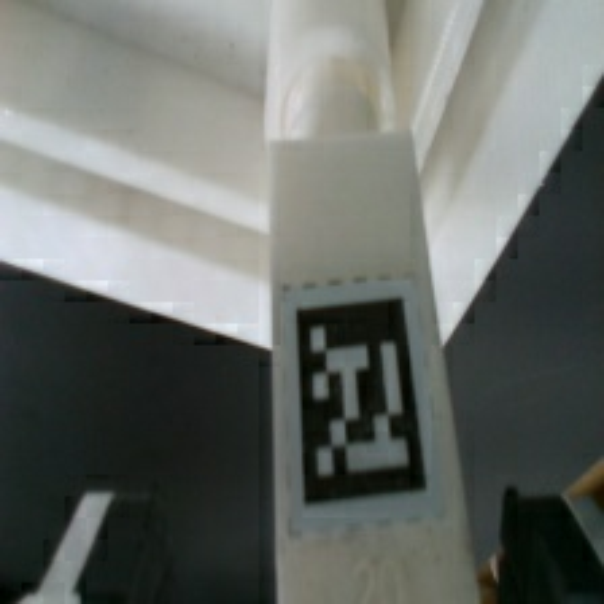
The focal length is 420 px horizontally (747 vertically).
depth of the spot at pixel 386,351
8 cm
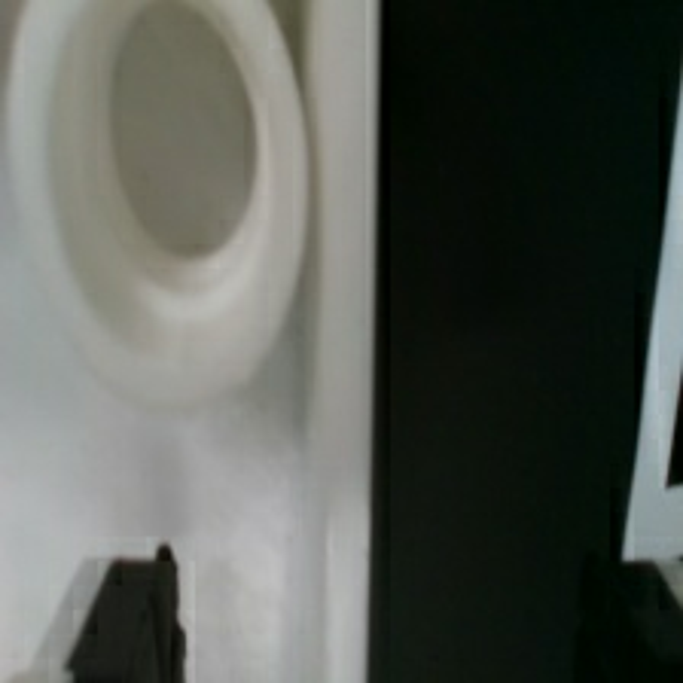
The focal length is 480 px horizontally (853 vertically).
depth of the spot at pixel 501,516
12 cm
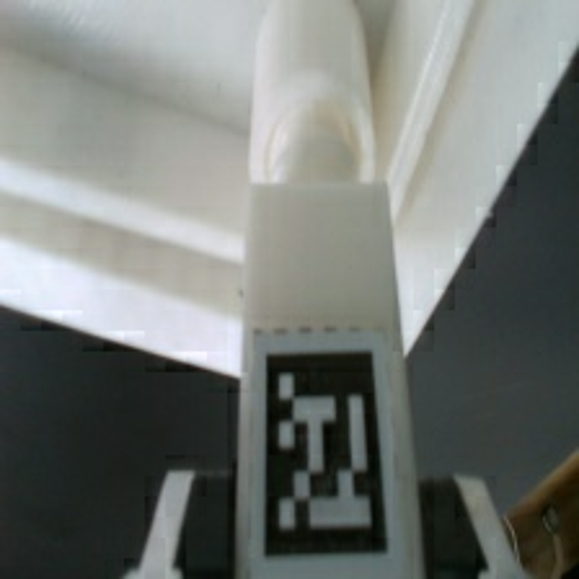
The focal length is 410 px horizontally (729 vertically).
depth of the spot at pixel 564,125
14 cm
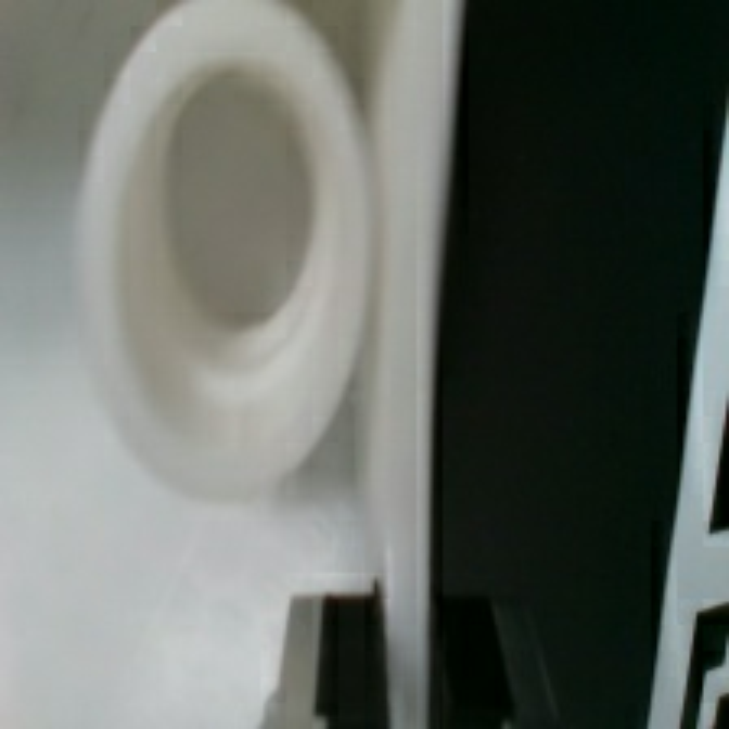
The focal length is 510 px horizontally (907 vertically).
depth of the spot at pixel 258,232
9 cm
